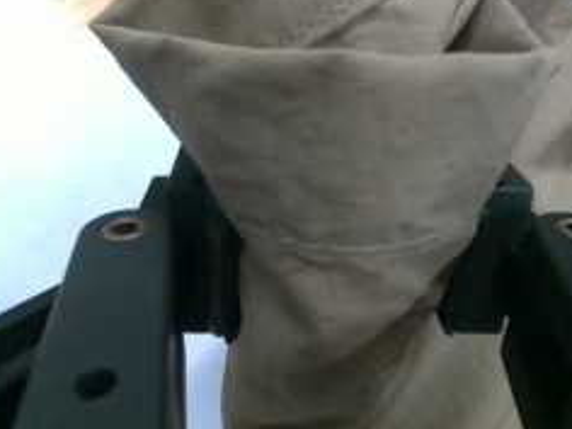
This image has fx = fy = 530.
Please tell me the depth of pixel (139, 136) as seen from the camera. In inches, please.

Pixel (139, 136) appears at a camera distance of 11.6in.

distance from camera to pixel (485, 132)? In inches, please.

In this image, the depth of pixel (485, 132) is roughly 2.9in.

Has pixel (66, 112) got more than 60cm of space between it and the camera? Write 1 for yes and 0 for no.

0

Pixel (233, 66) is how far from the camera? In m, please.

The distance from the camera to pixel (233, 66) is 0.067m.

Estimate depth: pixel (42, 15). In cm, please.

The distance from the camera to pixel (42, 15) is 34.1cm.

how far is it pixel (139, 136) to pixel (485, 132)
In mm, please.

The Euclidean distance from pixel (139, 136) to pixel (485, 132) measures 248mm.

